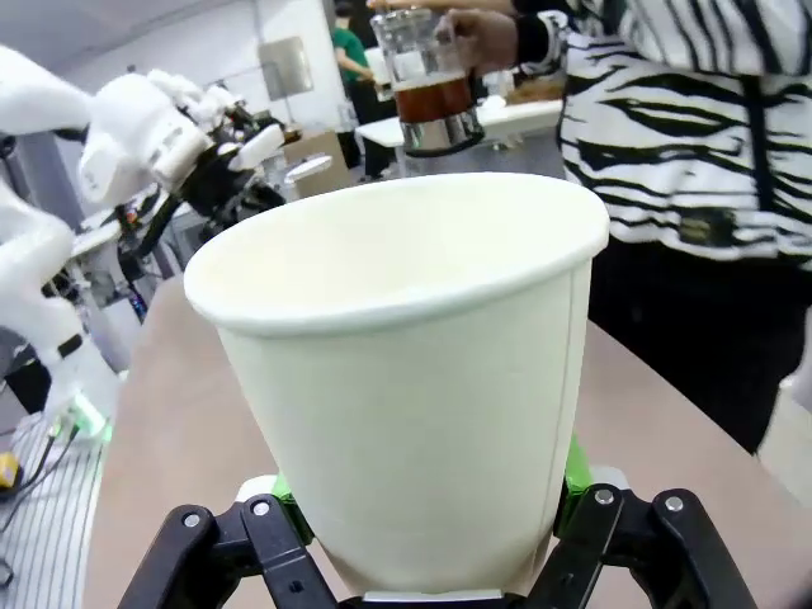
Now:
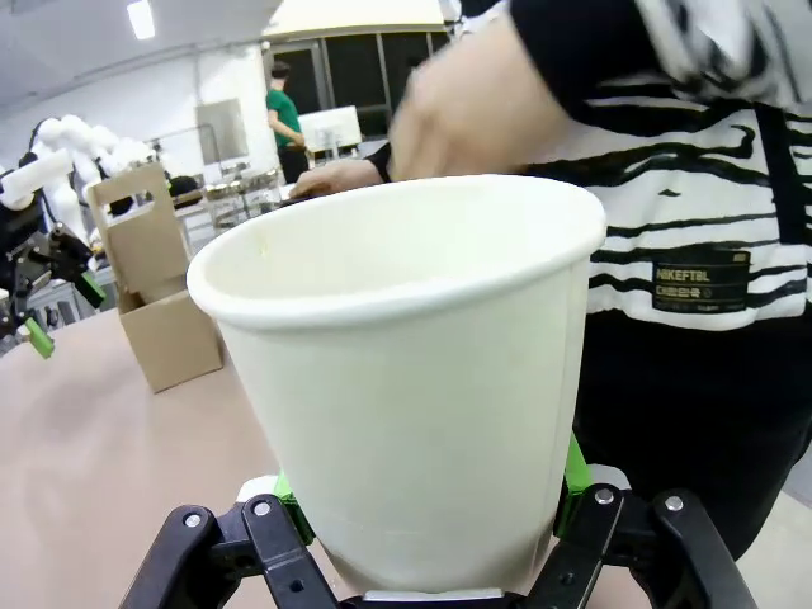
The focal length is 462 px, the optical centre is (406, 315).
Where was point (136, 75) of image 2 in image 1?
[195, 21]
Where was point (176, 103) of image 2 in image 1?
[239, 44]
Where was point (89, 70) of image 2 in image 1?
[147, 20]
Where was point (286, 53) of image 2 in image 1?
out of view
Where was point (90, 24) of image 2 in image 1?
out of view
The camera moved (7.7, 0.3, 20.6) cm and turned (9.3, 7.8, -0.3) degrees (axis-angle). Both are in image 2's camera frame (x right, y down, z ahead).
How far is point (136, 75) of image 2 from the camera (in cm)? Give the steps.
Match in image 1: (195, 21)
Lens distortion: too large to triangulate
Depth by eye: about 452.8 cm
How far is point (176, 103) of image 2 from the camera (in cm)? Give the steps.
Match in image 1: (239, 44)
Lens distortion: too large to triangulate
Depth by eye: about 488.9 cm
